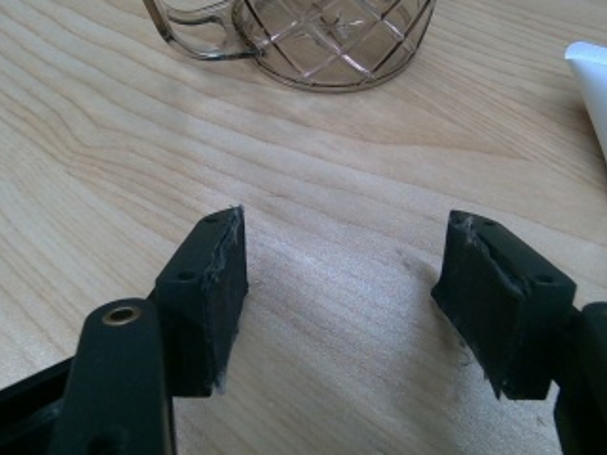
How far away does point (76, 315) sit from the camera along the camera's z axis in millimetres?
106

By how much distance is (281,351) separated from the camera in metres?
0.100

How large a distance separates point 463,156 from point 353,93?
0.043m

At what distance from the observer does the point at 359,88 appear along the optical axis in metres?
0.142

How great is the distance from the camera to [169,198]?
12.3 cm

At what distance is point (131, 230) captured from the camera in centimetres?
11.8

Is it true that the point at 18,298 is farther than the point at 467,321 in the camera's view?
Yes

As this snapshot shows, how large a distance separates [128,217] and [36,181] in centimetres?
3.3

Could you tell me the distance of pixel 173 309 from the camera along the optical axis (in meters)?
0.067

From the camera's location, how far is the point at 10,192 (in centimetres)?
12.5

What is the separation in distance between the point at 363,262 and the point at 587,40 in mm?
134

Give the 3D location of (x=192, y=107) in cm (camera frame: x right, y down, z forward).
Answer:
(-3.8, -4.1, 14.1)

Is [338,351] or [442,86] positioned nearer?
[338,351]

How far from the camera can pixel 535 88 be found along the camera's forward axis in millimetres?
145

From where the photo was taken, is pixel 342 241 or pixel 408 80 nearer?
pixel 342 241

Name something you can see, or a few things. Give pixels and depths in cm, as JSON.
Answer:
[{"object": "mug", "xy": [329, 42], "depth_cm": 12.4}]

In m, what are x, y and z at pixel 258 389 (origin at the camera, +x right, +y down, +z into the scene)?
(-0.010, 0.038, 0.096)

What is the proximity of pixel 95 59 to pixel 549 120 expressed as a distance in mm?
163
